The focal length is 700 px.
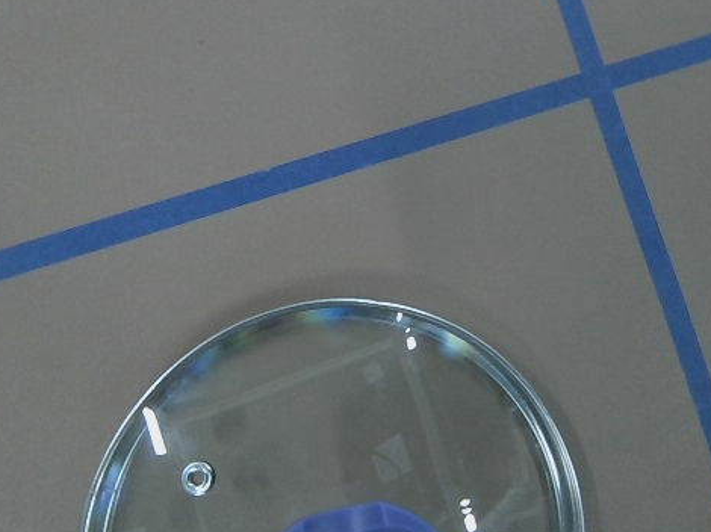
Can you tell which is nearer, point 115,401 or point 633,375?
point 115,401

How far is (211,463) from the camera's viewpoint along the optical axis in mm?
249

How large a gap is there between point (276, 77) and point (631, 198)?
0.471ft

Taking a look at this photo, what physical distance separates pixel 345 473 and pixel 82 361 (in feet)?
0.33

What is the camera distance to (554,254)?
0.27 meters

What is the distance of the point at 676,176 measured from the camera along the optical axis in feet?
0.89

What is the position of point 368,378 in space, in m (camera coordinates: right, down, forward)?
(0.005, 0.041, 0.256)

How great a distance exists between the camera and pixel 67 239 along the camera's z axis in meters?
0.25

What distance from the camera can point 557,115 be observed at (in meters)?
0.27

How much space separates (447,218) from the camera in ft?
0.85

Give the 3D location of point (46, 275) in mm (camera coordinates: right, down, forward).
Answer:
(-105, 3, 245)

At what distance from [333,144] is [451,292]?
70mm

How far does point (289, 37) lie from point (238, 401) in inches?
5.21

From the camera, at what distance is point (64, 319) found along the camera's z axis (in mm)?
245

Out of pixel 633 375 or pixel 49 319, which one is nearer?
pixel 49 319

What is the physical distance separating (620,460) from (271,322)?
14.3 cm

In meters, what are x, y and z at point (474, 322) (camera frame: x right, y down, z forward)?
(0.044, 0.021, 0.261)

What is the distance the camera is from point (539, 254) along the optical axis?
0.26 meters

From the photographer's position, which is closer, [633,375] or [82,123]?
[82,123]

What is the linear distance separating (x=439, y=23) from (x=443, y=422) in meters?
0.15

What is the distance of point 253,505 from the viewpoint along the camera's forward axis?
250 mm
